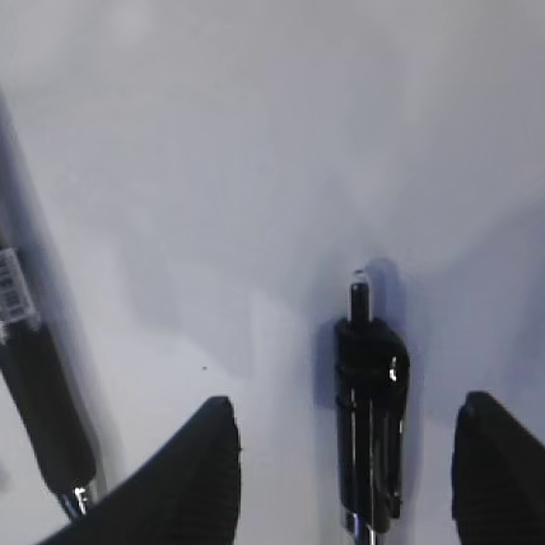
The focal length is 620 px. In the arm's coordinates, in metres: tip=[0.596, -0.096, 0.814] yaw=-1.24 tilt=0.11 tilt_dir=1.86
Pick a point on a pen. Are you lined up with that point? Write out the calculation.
Pen: at (21, 338)
Going straight down, the gripper lands at: (346, 383)
Gap right in the image ≈ -0.070 m
Gap up in the image ≈ 0.007 m
Image right, in the arm's axes = (cos(yaw), sin(yaw)) = (cos(-1.24), sin(-1.24)) = (0.325, -0.946)
Image up, in the arm's axes = (-sin(yaw), cos(yaw)) = (0.946, 0.325)
Move = gap right × image right + gap up × image up = -0.070 × (0.325, -0.946) + 0.007 × (0.946, 0.325) = (-0.016, 0.068) m
Goal = tip + move = (0.596, -0.096) + (-0.016, 0.068) = (0.580, -0.028) m
Length of the move = √((-0.016)² + 0.068²) = 0.070 m
Lined up (within 0.02 m)? 0.070 ≥ 0.02, so no
